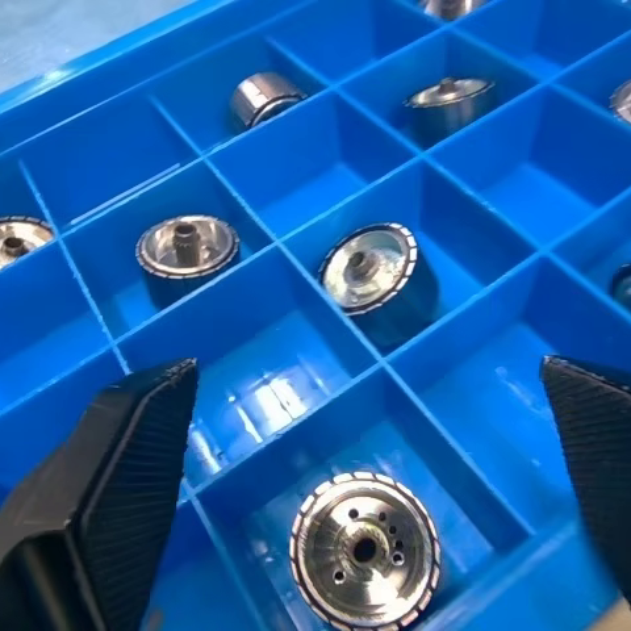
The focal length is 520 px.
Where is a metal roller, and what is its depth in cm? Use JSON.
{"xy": [363, 542], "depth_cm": 13.6}
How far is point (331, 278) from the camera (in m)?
0.167
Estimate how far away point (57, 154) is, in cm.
20.0
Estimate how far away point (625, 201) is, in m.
0.162
